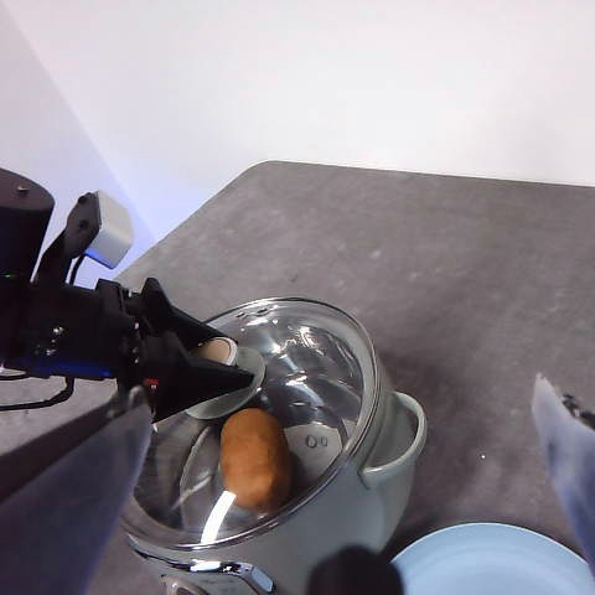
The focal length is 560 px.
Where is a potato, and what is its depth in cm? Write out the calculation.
Pixel: (255, 455)
Opposite edges: (255, 408), (255, 512)
Span in pixels = 512 - 408 = 104 px
Physical span ≈ 8.5 cm
Depth = focal length * physical span / span in pixels = 560 * 8.5 / 104 = 45.8 cm
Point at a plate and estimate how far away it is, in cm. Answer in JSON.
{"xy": [476, 558], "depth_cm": 43.4}
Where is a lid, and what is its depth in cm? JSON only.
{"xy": [319, 389], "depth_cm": 54.0}
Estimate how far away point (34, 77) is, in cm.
120.6
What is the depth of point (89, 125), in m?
1.336
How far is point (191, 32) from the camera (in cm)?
96.4
